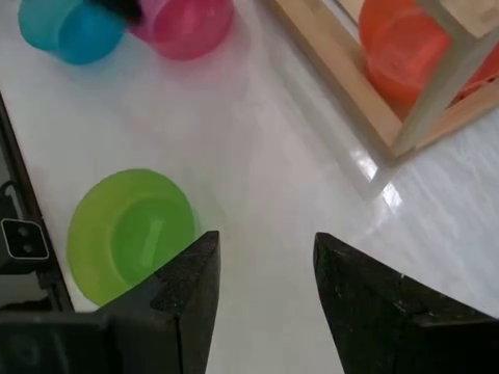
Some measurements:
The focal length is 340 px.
in-plane offset from the gripper's centerline to the small magenta plastic bowl at (186, 24): left: 6.3 centimeters, up: 9.4 centimeters
fingertips to the small magenta plastic bowl at (186, 24) along approach axis: 29.2 centimeters
